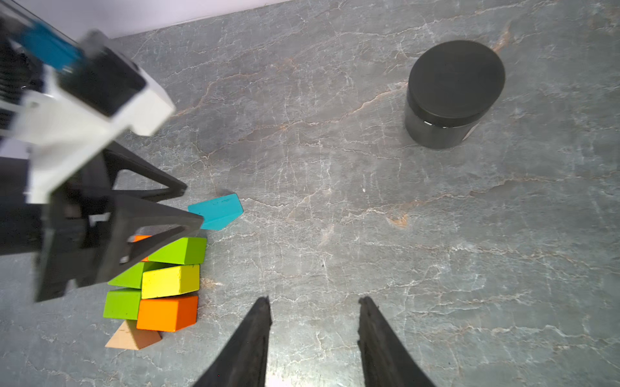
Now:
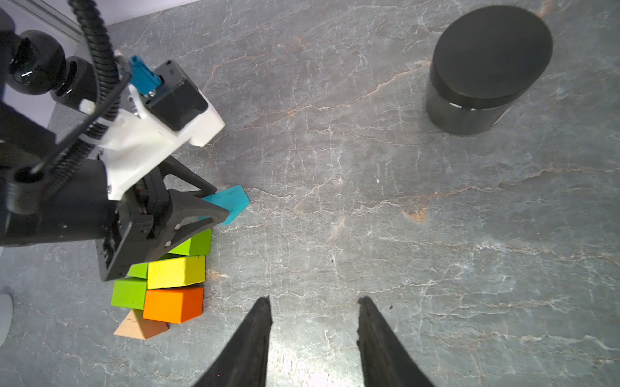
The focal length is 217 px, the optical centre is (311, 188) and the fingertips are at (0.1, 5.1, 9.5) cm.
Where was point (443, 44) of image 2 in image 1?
[416, 70]
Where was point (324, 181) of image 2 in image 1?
[315, 191]
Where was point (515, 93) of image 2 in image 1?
[477, 113]
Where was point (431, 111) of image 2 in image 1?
[409, 127]
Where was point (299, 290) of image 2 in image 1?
[291, 295]
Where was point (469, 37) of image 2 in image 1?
[438, 66]
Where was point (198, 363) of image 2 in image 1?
[191, 372]
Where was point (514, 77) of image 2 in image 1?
[476, 100]
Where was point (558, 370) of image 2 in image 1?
[525, 357]
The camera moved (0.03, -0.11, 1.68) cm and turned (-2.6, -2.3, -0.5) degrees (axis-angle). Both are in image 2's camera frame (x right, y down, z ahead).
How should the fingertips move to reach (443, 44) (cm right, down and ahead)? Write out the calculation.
Same point in image 1: (416, 70)
Lens distortion: small
Without the rotation = (416, 70) rotated by (2.6, 2.3, 0.5) degrees = (431, 55)
Parallax in x = 431 − 443 = -12 px
Pixels from centre = 431 − 311 = 120 px
Depth = (focal length × move right − pixels from centre × move ahead) ÷ parallax = (217 × 0.03 − 120 × 1.68) ÷ (-12) = (6.51 − 201.6) ÷ (-12) = -195.09 ÷ (-12) = 16.3 cm
Right of the camera ≈ 9.9 cm
Down from the camera ≈ -10.1 cm
Offset = (right, down, depth) − fingertips = (9.9, -10.1, 16.3) − (0.1, 5.1, 9.5) = (9.8, -15.2, 6.8) cm
Would the fingertips close on that exact spot? no
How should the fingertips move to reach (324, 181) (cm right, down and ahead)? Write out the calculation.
Same point in image 1: (315, 191)
Lens distortion: small
Without the rotation = (315, 191) rotated by (2.6, 2.3, 0.5) degrees = (324, 181)
Parallax in x = 324 − 324 = 0 px, too small to triangulate
Estimated depth ≈ 24.0 cm
Right of the camera = (x − centre x) × depth ÷ focal length = (324 − 311) × 24.0 ÷ 217 = 1.4 cm
Down from the camera = (y − centre y) × depth ÷ focal length = (181 − 188) × 24.0 ÷ 217 = -0.8 cm
Offset = (right, down, depth) − fingertips = (1.4, -0.8, 24.0) − (0.1, 5.1, 9.5) = (1.3, -5.9, 14.5) cm
Would the fingertips close on that exact spot? no
